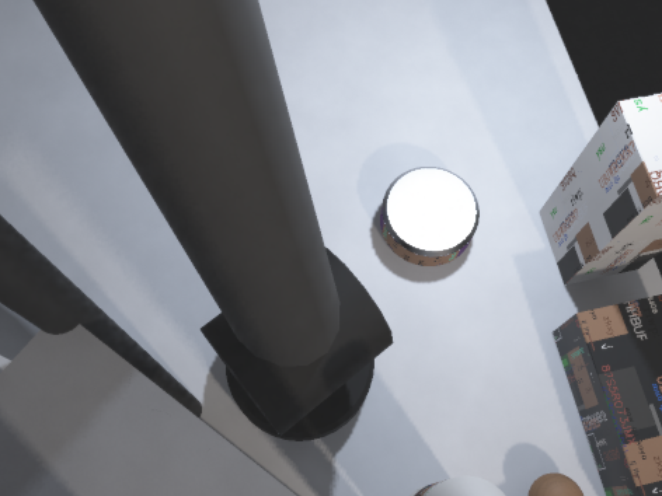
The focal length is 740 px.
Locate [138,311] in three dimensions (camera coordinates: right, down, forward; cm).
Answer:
(-16.4, 5.4, 63.6)

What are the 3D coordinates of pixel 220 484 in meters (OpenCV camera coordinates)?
(-0.042, 0.090, 0.287)

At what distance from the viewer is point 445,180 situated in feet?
2.11

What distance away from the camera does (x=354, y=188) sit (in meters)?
0.68

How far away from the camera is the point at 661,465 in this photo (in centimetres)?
53.3

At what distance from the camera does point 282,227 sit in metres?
0.34

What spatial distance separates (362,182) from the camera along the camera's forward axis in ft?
2.23

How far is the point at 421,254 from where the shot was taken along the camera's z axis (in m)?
0.62

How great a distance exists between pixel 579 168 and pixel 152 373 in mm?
352

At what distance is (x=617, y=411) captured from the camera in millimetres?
546

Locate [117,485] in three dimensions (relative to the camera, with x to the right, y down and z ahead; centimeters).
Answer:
(-8.1, 9.0, 28.7)

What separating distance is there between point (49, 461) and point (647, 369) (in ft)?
1.44

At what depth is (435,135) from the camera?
2.285 ft

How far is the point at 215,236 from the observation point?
0.32 metres
